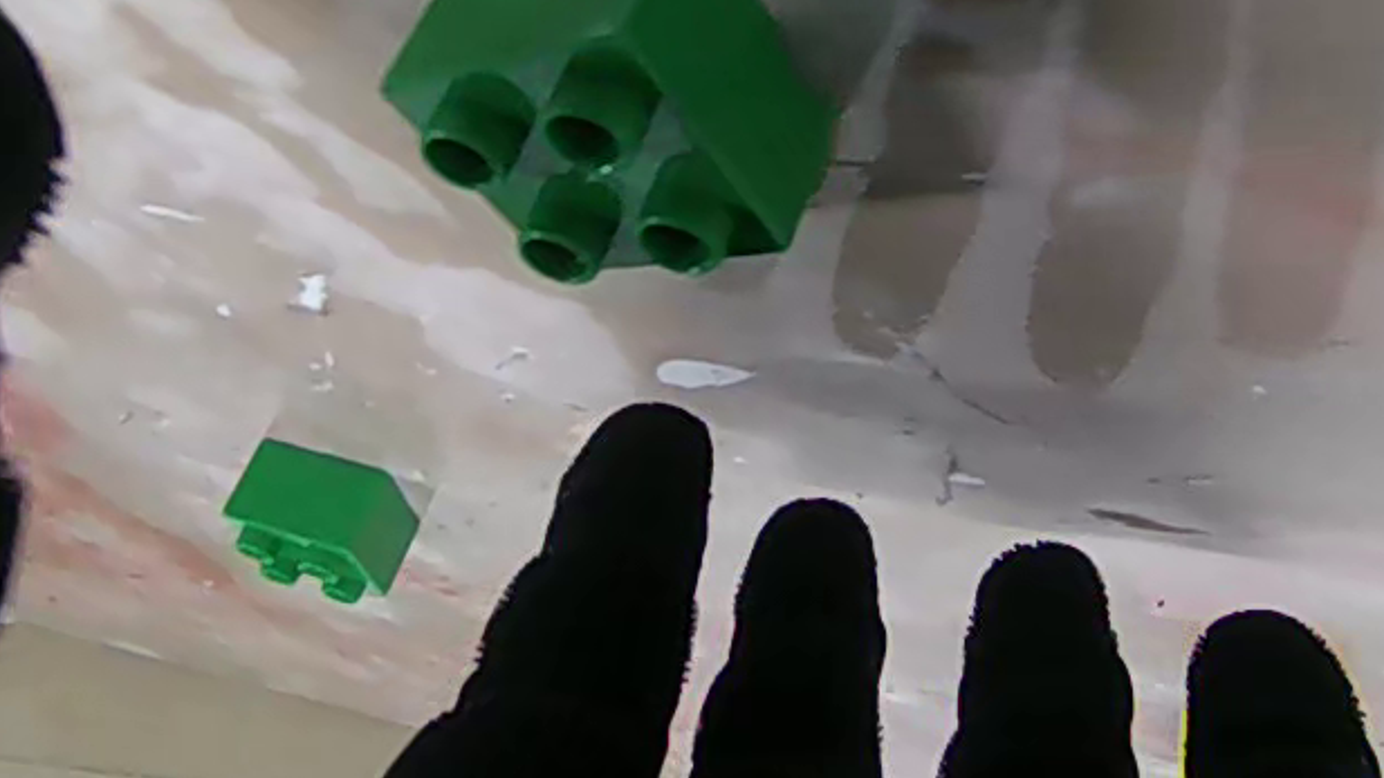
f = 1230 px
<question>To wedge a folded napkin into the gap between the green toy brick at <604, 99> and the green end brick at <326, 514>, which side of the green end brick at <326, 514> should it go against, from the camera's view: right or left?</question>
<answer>right</answer>
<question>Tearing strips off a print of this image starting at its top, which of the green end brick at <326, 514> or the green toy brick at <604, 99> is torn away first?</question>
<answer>the green toy brick</answer>
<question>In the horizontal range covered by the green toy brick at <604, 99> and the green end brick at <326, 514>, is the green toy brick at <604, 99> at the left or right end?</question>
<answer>right</answer>
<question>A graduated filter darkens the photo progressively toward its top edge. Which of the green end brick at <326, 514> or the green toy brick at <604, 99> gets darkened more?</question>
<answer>the green toy brick</answer>
